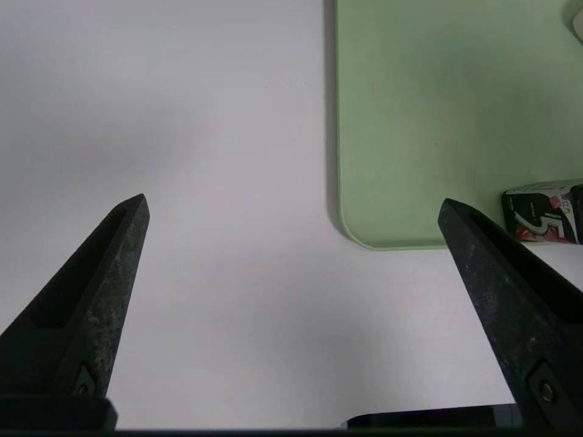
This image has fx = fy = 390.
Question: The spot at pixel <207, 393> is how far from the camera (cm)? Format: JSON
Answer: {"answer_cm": 31.2}

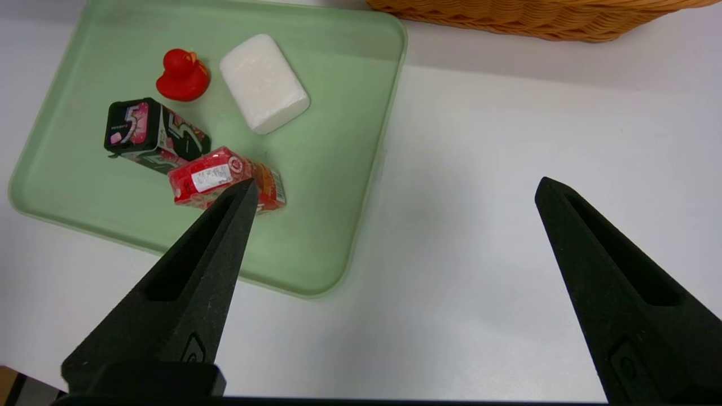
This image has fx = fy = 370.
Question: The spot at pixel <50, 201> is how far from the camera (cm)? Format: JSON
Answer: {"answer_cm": 38.0}

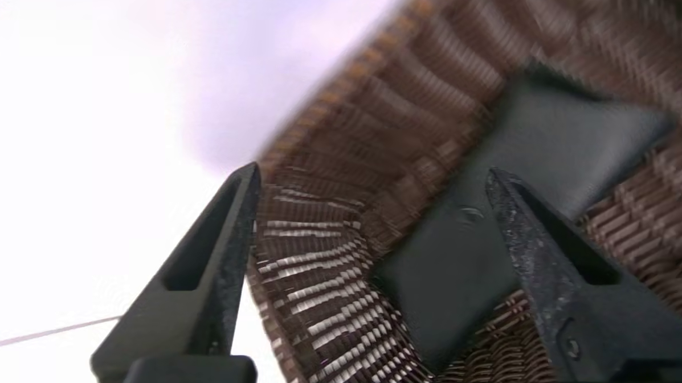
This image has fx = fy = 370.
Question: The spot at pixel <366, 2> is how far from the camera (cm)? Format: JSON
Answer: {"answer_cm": 20.2}

